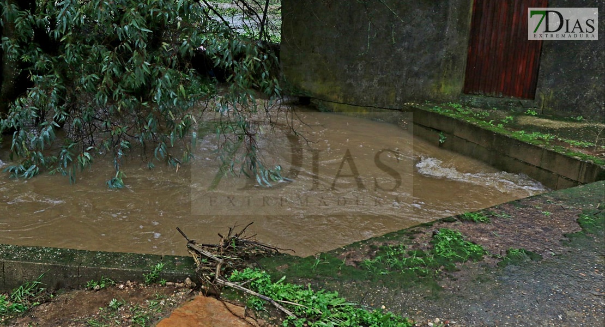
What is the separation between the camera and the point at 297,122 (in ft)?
28.2

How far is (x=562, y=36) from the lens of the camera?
6.99 metres

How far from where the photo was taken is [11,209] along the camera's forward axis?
15.9 feet

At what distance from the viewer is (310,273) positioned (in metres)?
2.79

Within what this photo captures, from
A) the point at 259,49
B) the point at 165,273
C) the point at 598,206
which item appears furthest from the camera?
the point at 259,49

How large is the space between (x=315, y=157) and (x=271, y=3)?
4.38 meters

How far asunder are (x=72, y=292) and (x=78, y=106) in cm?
278

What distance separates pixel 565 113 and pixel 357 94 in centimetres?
341

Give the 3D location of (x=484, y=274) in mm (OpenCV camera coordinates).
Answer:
(1087, 663, 2836)

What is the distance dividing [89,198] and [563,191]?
4740 mm

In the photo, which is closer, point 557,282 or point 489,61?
point 557,282

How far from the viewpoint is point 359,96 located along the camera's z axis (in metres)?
8.77

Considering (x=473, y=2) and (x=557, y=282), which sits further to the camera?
(x=473, y=2)

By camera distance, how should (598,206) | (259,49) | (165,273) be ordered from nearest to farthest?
1. (165,273)
2. (598,206)
3. (259,49)

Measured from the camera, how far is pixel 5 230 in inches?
172

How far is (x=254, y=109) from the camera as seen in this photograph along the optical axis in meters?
5.07

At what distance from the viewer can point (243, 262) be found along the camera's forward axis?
9.50ft

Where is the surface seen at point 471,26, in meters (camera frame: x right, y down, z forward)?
(2.76, -2.23, 7.75)

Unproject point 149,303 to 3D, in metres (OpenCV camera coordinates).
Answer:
(-0.84, 0.77, 2.61)

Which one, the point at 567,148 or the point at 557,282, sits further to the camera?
the point at 567,148

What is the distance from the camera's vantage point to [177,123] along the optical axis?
4.52 metres

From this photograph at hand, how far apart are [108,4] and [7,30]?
2.88m

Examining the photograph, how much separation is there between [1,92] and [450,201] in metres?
5.80
